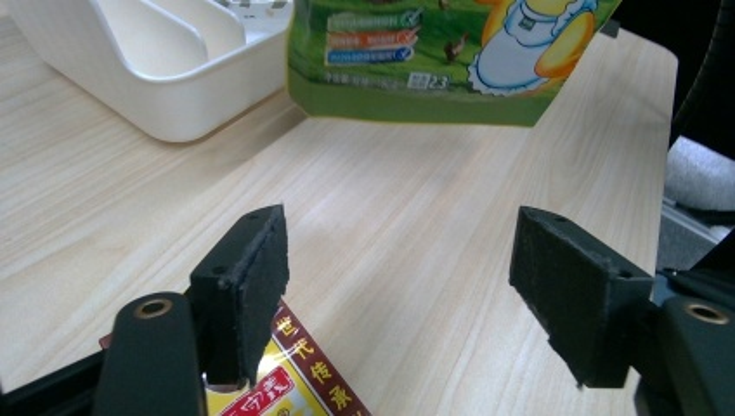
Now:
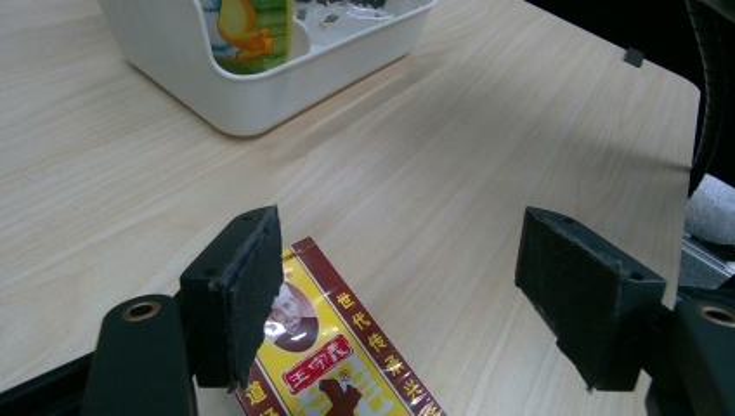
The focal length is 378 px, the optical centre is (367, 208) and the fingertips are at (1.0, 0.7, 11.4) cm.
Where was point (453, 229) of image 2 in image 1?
[415, 230]
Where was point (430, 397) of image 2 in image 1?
out of view
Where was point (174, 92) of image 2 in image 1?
[100, 97]
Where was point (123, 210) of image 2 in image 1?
[41, 237]
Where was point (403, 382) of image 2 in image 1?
[349, 415]
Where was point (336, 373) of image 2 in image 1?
[274, 413]
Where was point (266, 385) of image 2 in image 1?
out of view
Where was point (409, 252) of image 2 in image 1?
[367, 259]
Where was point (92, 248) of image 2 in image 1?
[2, 285]
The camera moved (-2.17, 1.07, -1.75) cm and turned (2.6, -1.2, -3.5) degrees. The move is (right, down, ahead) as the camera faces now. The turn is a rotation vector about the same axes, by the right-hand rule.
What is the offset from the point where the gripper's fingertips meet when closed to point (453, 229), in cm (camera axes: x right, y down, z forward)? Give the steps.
In image 1: (415, 230)
Lens distortion: small
Without the rotation = (415, 230) rotated by (-2.6, 1.2, 3.5) degrees = (421, 251)
Shift in x = 421 - 453 = -32 px
Pixels from centre = 421 - 367 = 54 px
Depth = (focal length * move right - pixels from centre * move ahead) / shift = (378 * (-2.17) - 54 * (-1.75)) / (-32) = (-820.26 - (-94.5)) / (-32) = -725.76 / (-32) = 22.7 cm
Right of the camera = (x - centre x) * depth / focal length = (453 - 367) * 22.7 / 378 = 5.2 cm
Down from the camera = (y - centre y) * depth / focal length = (229 - 208) * 22.7 / 378 = 1.3 cm
From the fingertips = (right, down, depth) - fingertips = (5.2, 1.3, 22.7) - (1.0, 0.7, 11.4) = (4.2, 0.6, 11.3) cm
If I closed now, would that point be between the fingertips? no
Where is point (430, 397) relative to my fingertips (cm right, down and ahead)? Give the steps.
In image 1: out of view, so can't triangulate
Depth by eye ≈ 14.3 cm
Right of the camera = (x - centre x) * depth / focal length = (430 - 367) * 14.3 / 378 = 2.4 cm
Down from the camera = (y - centre y) * depth / focal length = (397 - 208) * 14.3 / 378 = 7.2 cm
From the fingertips = (right, down, depth) - fingertips = (2.4, 7.2, 14.3) - (1.0, 0.7, 11.4) = (1.4, 6.5, 2.9) cm
If I closed now, would that point be between the fingertips? no
